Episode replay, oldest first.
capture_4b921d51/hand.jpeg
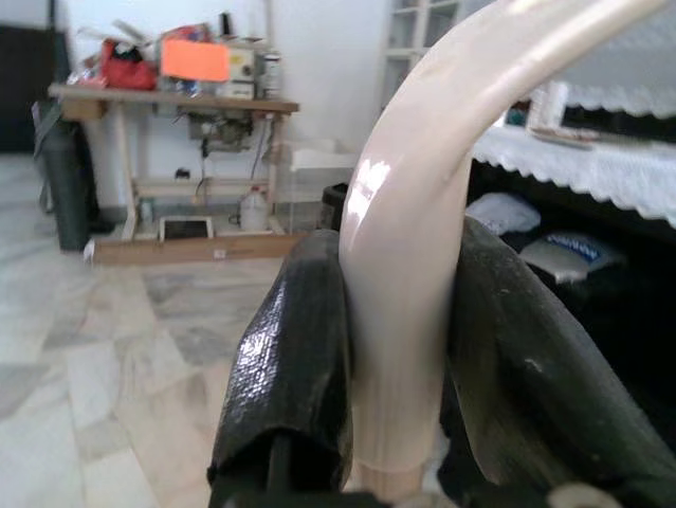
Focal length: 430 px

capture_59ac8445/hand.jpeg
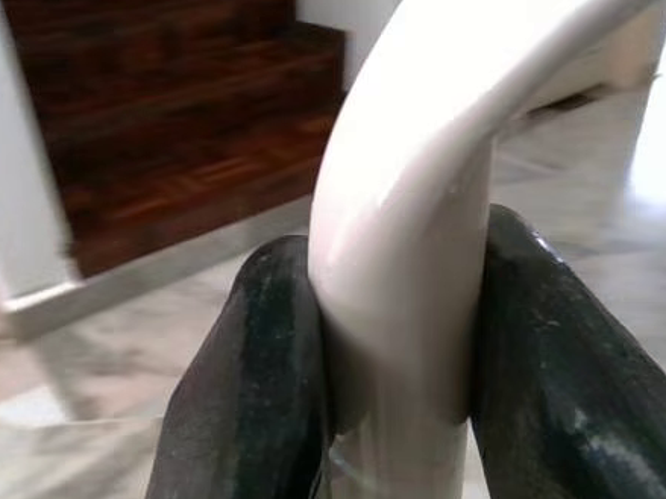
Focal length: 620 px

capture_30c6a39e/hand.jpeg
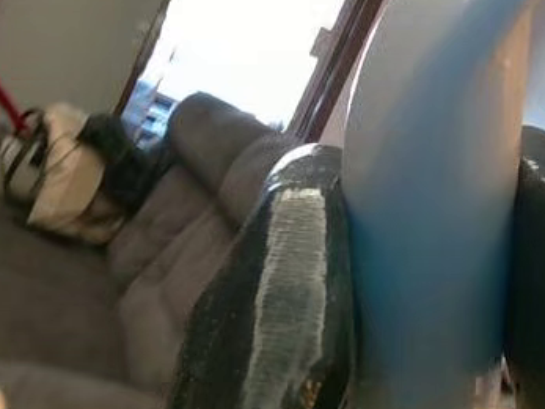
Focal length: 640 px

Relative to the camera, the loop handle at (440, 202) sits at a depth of 7cm.
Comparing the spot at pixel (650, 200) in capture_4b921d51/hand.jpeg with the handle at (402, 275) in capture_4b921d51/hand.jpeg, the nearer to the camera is the handle at (402, 275) in capture_4b921d51/hand.jpeg.
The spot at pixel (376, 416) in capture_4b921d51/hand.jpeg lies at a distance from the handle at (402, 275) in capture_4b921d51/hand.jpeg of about 3cm.
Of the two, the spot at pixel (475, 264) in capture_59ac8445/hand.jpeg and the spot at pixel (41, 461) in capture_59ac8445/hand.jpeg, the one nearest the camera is the spot at pixel (475, 264) in capture_59ac8445/hand.jpeg.
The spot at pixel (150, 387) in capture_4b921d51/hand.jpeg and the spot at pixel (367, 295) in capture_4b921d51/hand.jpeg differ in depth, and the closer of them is the spot at pixel (367, 295) in capture_4b921d51/hand.jpeg.
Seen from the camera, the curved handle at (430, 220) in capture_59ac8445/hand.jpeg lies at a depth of 6cm.
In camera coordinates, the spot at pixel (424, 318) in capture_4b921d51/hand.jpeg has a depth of 7cm.
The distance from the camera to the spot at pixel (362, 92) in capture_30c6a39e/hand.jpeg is 7cm.
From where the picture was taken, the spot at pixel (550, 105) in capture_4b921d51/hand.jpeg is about 124cm away.
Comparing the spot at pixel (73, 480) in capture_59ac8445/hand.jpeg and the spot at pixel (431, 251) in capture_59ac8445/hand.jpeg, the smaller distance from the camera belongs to the spot at pixel (431, 251) in capture_59ac8445/hand.jpeg.
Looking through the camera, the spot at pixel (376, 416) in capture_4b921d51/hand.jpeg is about 9cm away.
